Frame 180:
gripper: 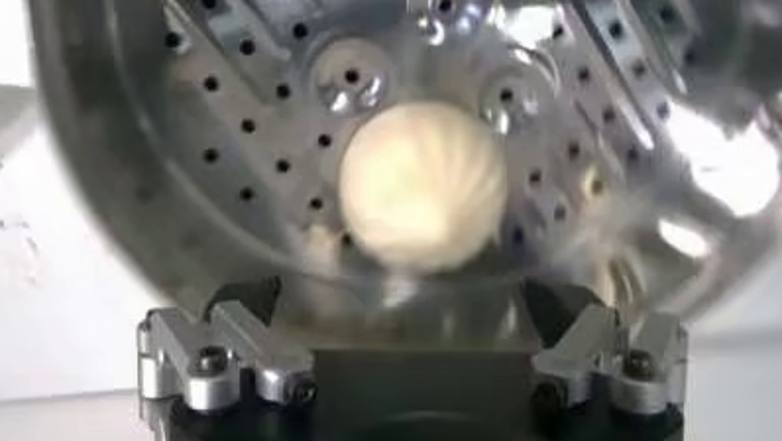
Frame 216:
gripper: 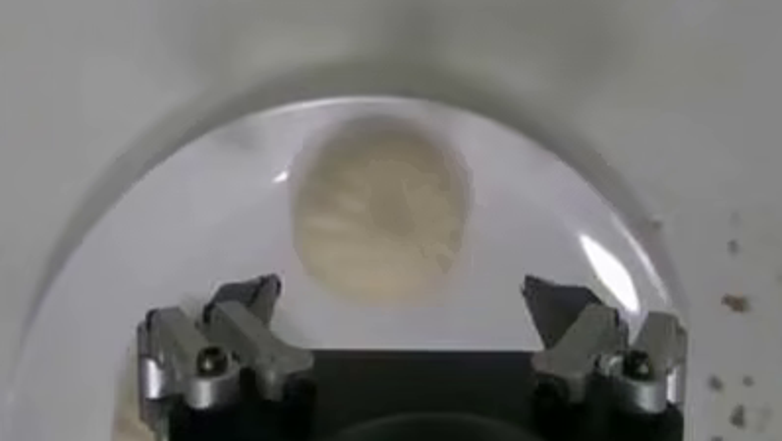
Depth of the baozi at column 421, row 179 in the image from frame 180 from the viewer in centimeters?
26.3 cm
